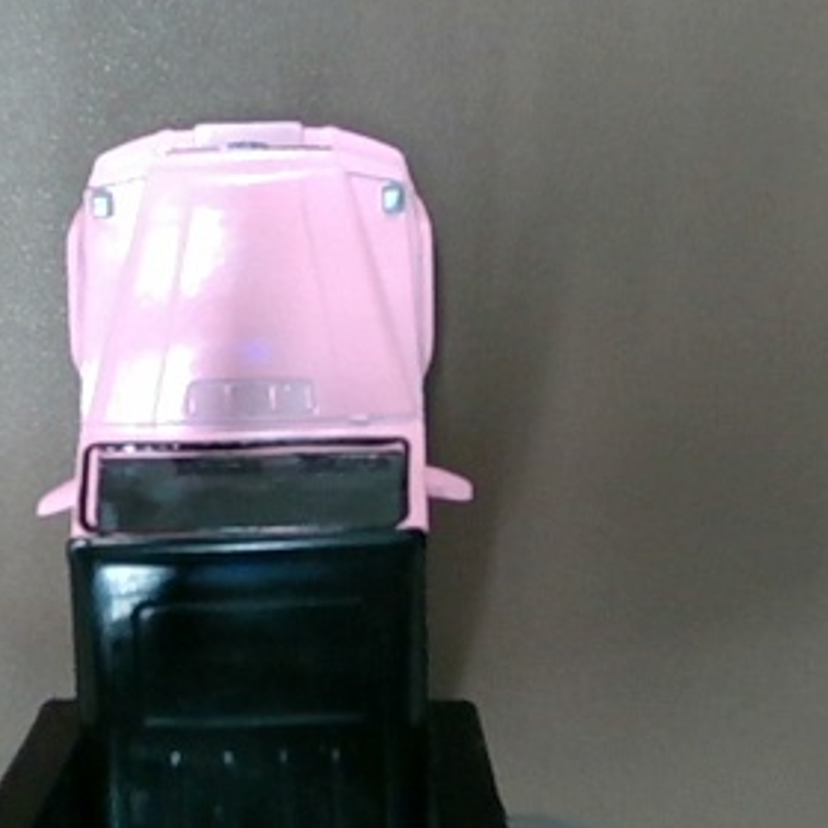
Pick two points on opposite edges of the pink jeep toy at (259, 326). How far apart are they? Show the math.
Actual size ≈ 5.0 cm
Edges: (71, 331), (429, 323)
Size in the image = √((429 - 71)² + (331 - 323)²) = 358 px
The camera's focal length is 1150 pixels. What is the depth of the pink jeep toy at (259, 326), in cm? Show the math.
Depth = focal length · actual size / size in the image = 1150 · 5.0 / 358 = 16.1 cm
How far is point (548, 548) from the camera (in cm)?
18.5
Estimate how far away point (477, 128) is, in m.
0.18
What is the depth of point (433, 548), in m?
0.18
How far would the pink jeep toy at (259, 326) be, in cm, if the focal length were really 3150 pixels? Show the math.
Depth = focal length · actual size / size in the image = 3150 · 5.0 / 358 = 44.0 cm
